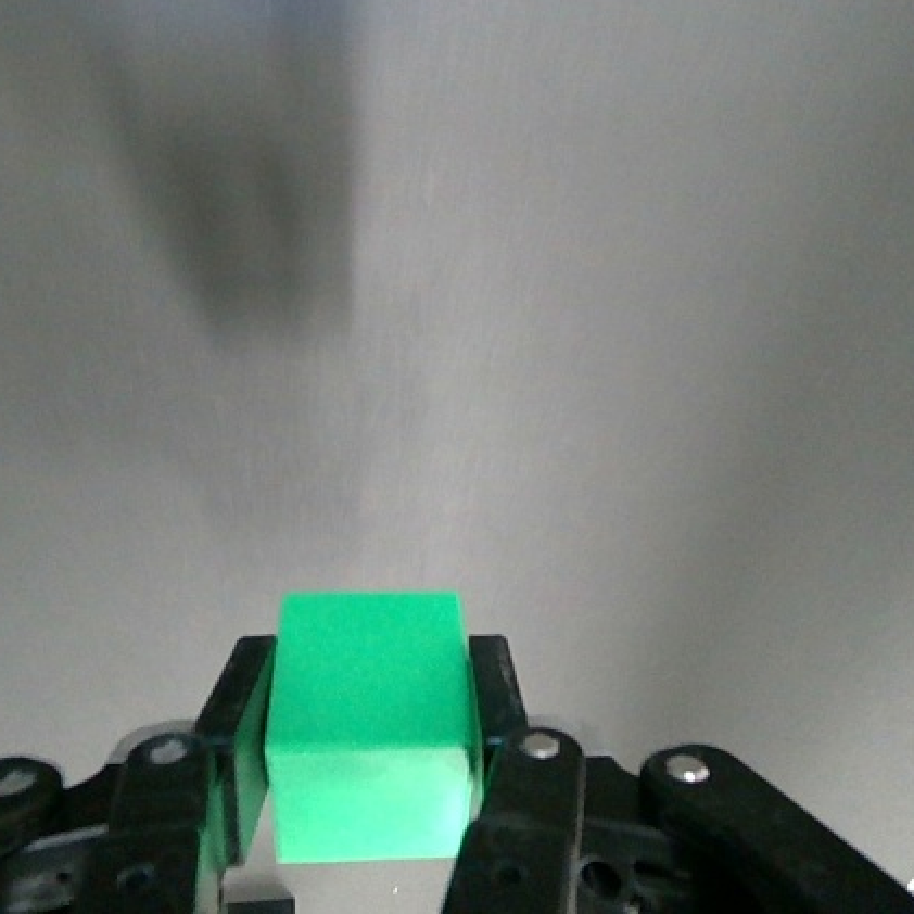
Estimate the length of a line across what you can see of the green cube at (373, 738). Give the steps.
True size ≈ 4.6 cm
Edge pixels: (373, 593), (373, 860)
Size in the image = 860 - 593 = 267 px
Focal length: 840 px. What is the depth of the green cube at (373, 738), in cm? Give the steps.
Distance = focal length * true size / size in the image = 840 * 4.6 / 267 = 14.5 cm
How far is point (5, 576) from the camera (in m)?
0.249
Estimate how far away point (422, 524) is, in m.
0.259
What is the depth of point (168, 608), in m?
0.266
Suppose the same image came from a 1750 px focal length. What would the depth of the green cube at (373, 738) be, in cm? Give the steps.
Distance = focal length * true size / size in the image = 1750 * 4.6 / 267 = 30.1 cm
